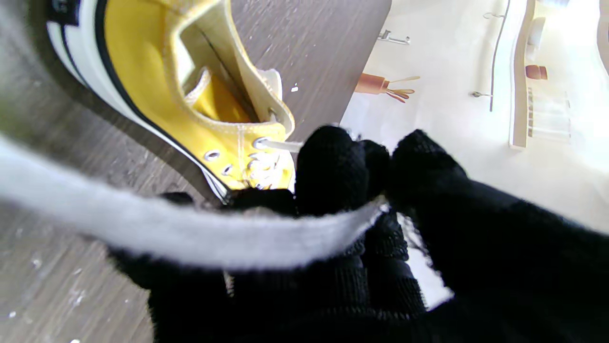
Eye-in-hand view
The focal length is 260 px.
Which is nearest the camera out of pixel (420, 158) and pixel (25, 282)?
pixel (420, 158)
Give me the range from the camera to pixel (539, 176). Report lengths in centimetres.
49.4
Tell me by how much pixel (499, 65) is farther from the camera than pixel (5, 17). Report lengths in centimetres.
53.6
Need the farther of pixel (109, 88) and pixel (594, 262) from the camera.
pixel (109, 88)
